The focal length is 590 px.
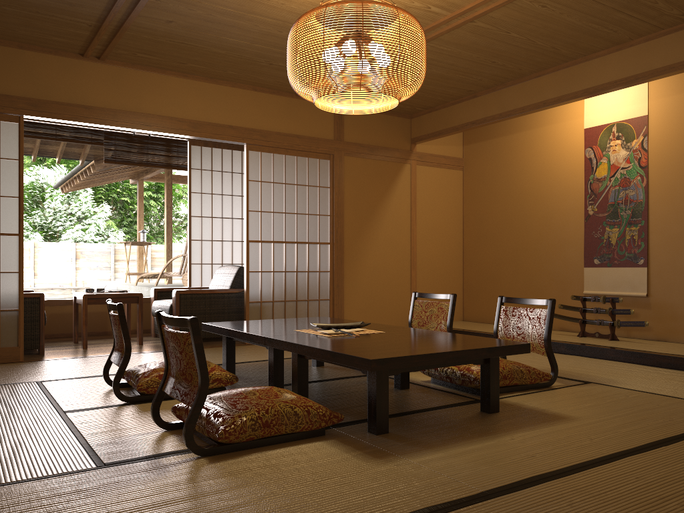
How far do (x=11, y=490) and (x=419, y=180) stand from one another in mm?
5609

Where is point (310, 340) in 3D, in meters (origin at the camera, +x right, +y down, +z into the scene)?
(-0.16, 0.38, 3.07)

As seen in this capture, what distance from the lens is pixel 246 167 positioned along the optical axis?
18.7 ft

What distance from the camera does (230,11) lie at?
4.07 m

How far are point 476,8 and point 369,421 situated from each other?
2921 millimetres

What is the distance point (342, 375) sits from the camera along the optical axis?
4.05m

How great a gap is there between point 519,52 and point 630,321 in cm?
248

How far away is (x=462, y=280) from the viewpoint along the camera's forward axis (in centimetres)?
726

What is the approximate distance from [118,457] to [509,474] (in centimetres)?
148

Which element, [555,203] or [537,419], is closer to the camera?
[537,419]

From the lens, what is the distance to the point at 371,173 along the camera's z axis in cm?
651

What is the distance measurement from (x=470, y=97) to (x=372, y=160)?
122cm

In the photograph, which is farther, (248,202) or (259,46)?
(248,202)

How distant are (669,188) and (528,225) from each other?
5.06ft

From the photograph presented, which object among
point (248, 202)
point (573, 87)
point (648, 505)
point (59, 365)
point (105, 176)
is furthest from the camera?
point (105, 176)

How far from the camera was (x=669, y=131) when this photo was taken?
517 cm

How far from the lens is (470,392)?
3.47 metres

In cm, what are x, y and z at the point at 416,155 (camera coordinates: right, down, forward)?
(86, -130, 684)

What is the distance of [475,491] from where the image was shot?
1.95 metres

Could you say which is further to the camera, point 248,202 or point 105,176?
point 105,176

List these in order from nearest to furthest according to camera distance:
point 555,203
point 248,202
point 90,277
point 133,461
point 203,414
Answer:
point 133,461 → point 203,414 → point 248,202 → point 555,203 → point 90,277

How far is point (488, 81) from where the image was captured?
18.4 ft

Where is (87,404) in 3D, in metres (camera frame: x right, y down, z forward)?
(-1.37, 0.73, 3.19)
